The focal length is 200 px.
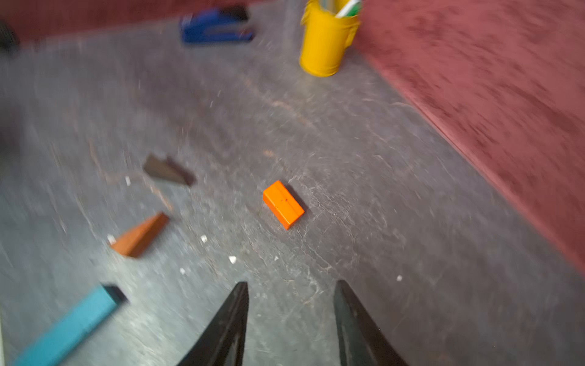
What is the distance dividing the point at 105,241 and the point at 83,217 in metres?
0.049

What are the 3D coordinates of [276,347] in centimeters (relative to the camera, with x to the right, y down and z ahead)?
(-1.5, 18.8, 24.6)

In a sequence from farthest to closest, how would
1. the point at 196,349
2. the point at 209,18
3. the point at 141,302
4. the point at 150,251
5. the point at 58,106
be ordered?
1. the point at 209,18
2. the point at 58,106
3. the point at 150,251
4. the point at 141,302
5. the point at 196,349

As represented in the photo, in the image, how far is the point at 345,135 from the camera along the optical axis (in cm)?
39.7

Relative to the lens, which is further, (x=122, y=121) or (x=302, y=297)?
(x=122, y=121)

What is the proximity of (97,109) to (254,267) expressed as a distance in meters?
0.376

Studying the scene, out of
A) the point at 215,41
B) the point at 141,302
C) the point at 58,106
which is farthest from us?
the point at 215,41

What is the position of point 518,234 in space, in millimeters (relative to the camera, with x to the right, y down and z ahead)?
(389, 87, 347)

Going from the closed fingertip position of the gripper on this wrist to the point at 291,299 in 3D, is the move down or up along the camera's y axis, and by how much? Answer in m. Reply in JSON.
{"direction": "down", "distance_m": 0.096}

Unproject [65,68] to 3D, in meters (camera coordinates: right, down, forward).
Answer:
(-0.430, -0.197, 0.392)

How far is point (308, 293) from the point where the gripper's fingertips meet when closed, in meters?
0.203

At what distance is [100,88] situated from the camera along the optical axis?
38.1 cm

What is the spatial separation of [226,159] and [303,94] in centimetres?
20.9

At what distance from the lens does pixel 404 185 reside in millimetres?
363

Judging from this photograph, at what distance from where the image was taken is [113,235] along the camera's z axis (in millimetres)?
278

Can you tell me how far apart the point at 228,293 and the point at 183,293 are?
0.185 feet

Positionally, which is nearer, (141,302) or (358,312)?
(358,312)

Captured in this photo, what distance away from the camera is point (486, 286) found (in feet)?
0.998

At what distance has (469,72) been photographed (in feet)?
1.237

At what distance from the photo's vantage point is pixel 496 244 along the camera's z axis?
33.4 cm

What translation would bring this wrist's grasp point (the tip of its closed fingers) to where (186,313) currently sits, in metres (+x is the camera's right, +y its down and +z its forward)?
(-0.125, 0.102, 0.154)

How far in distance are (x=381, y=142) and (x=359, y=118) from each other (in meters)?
0.065

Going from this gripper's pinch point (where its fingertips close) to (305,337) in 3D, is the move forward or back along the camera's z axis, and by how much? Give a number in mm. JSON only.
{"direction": "forward", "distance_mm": 158}

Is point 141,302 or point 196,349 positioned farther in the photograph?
point 141,302

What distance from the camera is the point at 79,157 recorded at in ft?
1.047

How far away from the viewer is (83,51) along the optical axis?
416 millimetres

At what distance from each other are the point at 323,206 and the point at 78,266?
335 millimetres
